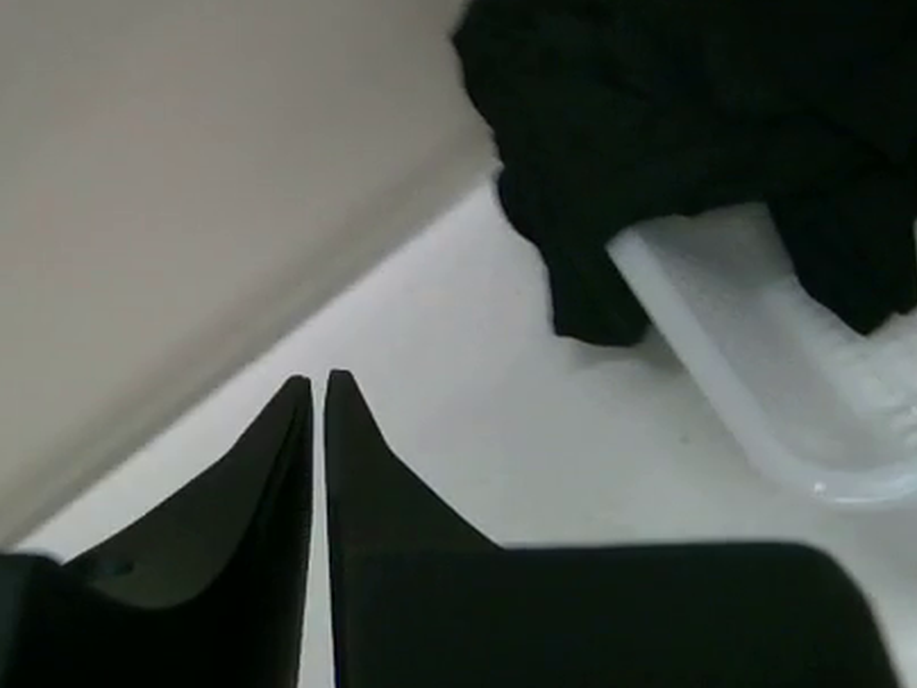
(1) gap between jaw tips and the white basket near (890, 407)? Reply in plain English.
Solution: approx 13.0 inches
